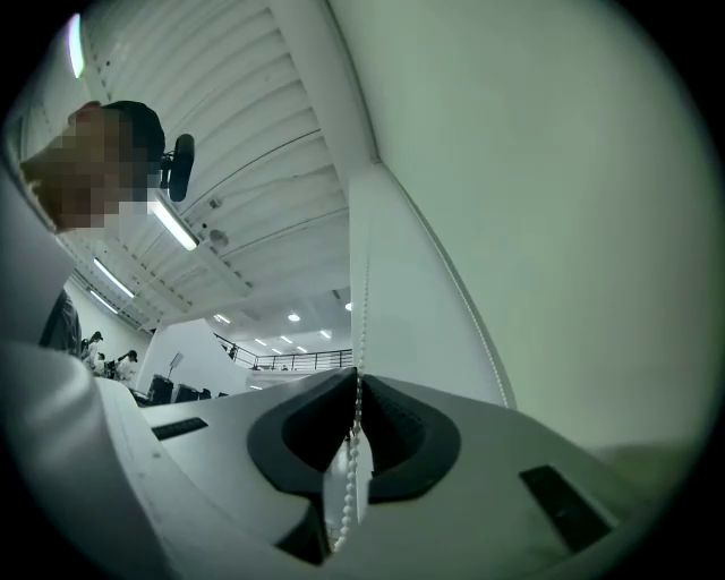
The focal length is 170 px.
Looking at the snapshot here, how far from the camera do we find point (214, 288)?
7.088ft

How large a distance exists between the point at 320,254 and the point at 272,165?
966 mm

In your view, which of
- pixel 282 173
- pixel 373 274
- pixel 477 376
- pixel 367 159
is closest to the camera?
pixel 477 376

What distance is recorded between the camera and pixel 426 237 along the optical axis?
376 mm

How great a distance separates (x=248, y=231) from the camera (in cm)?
151.1

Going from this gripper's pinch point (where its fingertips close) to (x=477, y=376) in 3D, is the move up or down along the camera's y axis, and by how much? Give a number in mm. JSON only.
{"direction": "down", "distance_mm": 68}

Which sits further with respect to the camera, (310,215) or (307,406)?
(310,215)

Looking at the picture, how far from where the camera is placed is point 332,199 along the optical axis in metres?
1.35

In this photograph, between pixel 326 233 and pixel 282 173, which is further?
pixel 326 233

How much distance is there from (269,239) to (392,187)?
1.47 metres

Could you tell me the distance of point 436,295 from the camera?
286mm

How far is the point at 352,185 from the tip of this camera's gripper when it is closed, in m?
0.84

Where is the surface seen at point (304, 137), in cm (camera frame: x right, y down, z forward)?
(-38.7, -107.0, 94.3)

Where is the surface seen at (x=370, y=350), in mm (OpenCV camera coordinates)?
(19, 99, 265)

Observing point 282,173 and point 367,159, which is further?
point 282,173

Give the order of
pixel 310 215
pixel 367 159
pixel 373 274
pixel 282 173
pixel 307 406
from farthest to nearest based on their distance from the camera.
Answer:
pixel 310 215
pixel 282 173
pixel 367 159
pixel 373 274
pixel 307 406

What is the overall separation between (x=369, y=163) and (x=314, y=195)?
587 millimetres

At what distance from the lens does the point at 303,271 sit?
2.00 meters

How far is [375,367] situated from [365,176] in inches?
34.36

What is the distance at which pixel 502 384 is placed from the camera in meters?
0.17

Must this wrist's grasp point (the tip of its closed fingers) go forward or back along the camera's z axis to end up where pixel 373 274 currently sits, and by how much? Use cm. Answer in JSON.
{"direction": "forward", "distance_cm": 25.1}

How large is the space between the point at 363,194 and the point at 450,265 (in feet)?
1.62

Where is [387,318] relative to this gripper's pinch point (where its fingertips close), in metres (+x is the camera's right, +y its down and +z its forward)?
(0.057, -0.002, 0.183)

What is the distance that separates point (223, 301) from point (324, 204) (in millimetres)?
2105

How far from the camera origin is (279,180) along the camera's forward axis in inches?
46.12

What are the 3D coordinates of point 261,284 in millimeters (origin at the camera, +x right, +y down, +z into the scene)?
(-1324, -57, 2133)

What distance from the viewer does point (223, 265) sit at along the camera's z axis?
1782mm
